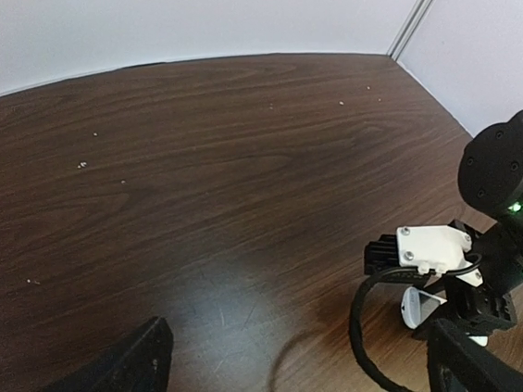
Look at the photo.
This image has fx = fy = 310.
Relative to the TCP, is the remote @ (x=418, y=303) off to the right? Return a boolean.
true

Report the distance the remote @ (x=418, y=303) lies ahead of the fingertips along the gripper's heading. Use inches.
5.8

